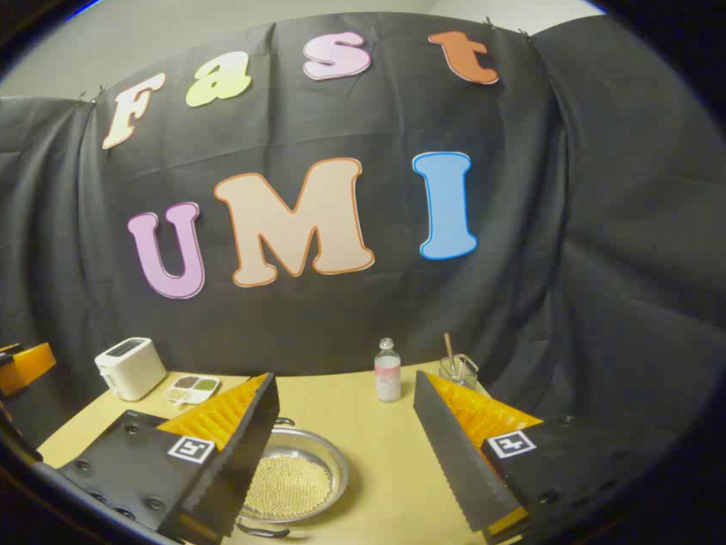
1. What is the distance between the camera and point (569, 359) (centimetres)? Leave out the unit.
63.1
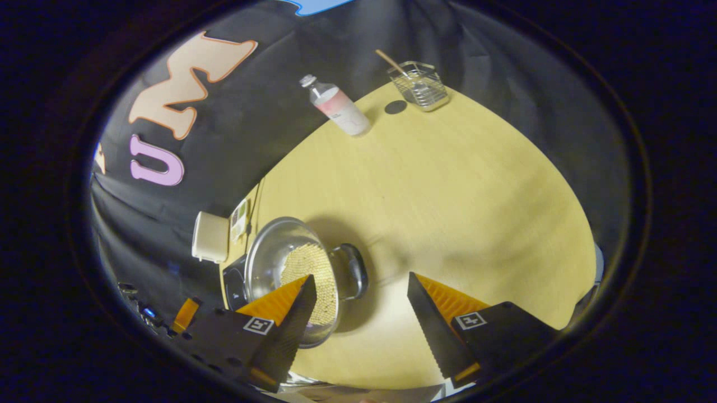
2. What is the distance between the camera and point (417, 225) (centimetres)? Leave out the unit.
23.0
